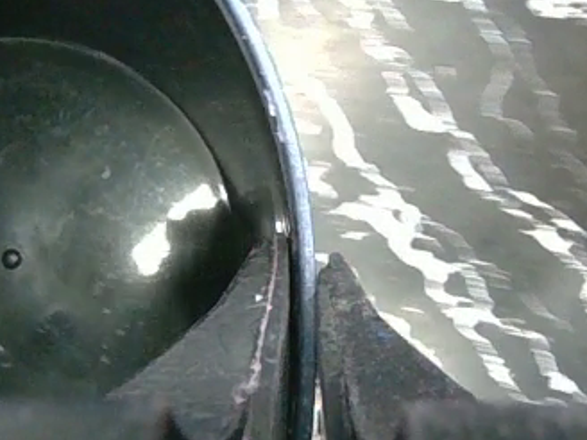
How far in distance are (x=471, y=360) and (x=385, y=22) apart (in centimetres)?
18.7

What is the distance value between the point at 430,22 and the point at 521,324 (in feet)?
0.565

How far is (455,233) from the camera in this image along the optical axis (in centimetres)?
41.7

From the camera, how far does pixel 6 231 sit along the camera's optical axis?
230 millimetres

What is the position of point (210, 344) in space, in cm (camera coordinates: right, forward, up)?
(-1.0, 9.7, -1.5)

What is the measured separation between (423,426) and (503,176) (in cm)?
40.1

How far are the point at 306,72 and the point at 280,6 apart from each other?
38mm

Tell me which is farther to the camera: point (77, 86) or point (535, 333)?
point (535, 333)

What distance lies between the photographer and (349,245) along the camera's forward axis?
407 mm

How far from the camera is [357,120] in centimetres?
40.7

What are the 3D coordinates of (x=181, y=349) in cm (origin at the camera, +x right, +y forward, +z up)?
(-1.3, 9.4, -1.5)

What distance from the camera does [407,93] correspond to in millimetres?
412

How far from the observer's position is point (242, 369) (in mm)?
89

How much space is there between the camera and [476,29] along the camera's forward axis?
41.8 cm

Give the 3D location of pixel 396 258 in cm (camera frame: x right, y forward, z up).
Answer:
(5.5, 41.1, -2.0)

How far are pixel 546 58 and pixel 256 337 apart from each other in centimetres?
37.2

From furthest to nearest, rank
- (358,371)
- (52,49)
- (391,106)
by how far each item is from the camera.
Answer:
(391,106) > (52,49) > (358,371)

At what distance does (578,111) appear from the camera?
42.8 centimetres

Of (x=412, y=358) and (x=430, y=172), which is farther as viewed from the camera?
(x=430, y=172)

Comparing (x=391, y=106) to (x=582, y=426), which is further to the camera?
(x=391, y=106)

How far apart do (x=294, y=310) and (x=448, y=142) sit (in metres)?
0.305

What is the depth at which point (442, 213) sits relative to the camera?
0.416 metres

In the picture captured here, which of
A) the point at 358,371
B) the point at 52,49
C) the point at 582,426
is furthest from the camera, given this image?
the point at 52,49
